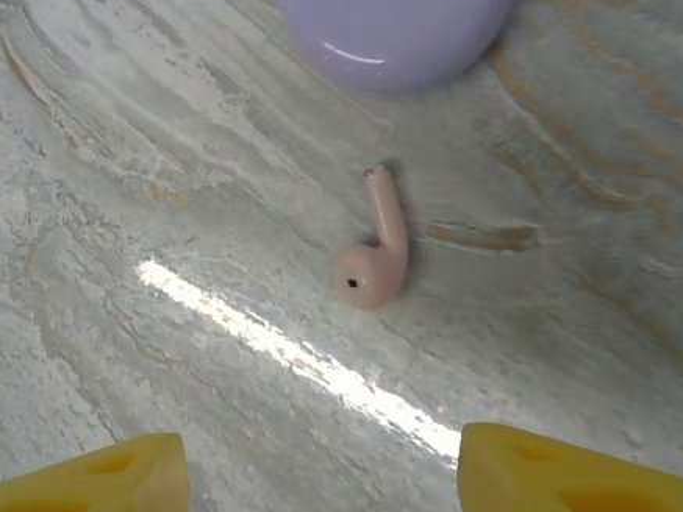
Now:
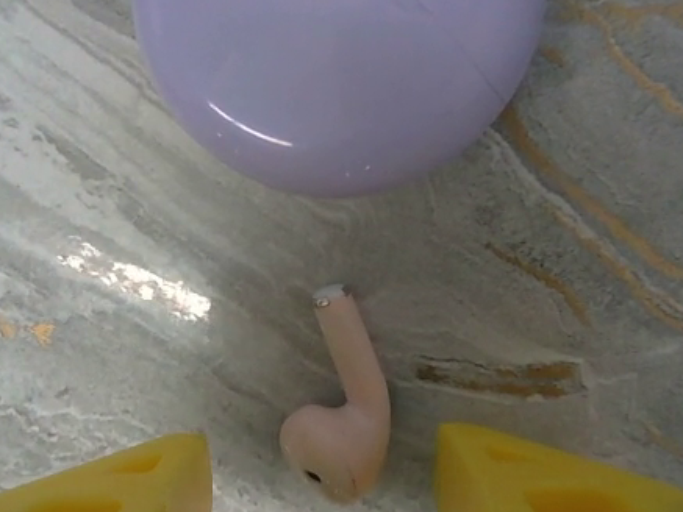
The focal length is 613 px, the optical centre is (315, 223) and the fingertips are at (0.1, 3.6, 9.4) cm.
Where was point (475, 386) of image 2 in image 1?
[467, 242]
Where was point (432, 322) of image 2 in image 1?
[440, 196]
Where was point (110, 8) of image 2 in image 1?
out of view
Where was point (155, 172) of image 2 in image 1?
[271, 89]
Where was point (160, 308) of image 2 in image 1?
[262, 181]
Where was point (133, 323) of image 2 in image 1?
[244, 192]
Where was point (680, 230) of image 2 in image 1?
[605, 137]
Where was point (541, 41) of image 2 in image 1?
[518, 9]
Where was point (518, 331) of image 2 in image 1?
[497, 204]
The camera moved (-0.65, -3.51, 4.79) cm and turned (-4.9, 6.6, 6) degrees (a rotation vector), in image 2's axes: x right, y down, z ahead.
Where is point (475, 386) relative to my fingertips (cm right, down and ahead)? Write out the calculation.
In image 1: (467, 242)
Lens distortion: small
Corrected for the turn = (467, 242) rotated by (4.9, -6.6, -6) degrees = (393, 178)
Parallax in y = 178 - 386 = -208 px
Pixels from centre = 178 - 223 = -45 px
Depth = (focal length · move down - pixels from centre · move ahead) / parallax = (613 · (-3.51) - (-45) · 4.79) / (-208) = (-2151.63 - (-215.55)) / (-208) = -1936.08 / (-208) = 9.3 cm
Right of the camera = (x - centre x) · depth / focal length = (475 - 315) · 9.3 / 613 = 2.4 cm
Down from the camera = (y - centre y) · depth / focal length = (386 - 223) · 9.3 / 613 = 2.5 cm
Offset = (right, down, depth) - fingertips = (2.4, 2.5, 9.3) - (0.1, 3.6, 9.4) = (2.3, -1.1, -0.1) cm
Would closing now pinch that exact spot? maybe
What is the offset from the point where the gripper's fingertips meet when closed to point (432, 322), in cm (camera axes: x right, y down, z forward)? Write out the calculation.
In image 1: (440, 196)
Lens distortion: small
Corrected for the turn = (440, 196) rotated by (4.9, -6.6, -6) degrees = (362, 135)
Parallax in y = 135 - 322 = -187 px
Pixels from centre = 135 - 223 = -88 px
Depth = (focal length · move down - pixels from centre · move ahead) / parallax = (613 · (-3.51) - (-88) · 4.79) / (-187) = (-2151.63 - (-421.52)) / (-187) = -1730.11 / (-187) = 9.3 cm
Right of the camera = (x - centre x) · depth / focal length = (432 - 315) · 9.3 / 613 = 1.8 cm
Down from the camera = (y - centre y) · depth / focal length = (322 - 223) · 9.3 / 613 = 1.5 cm
Offset = (right, down, depth) - fingertips = (1.8, 1.5, 9.3) - (0.1, 3.6, 9.4) = (1.7, -2.1, -0.1) cm
Would closing now pinch that exact spot? no
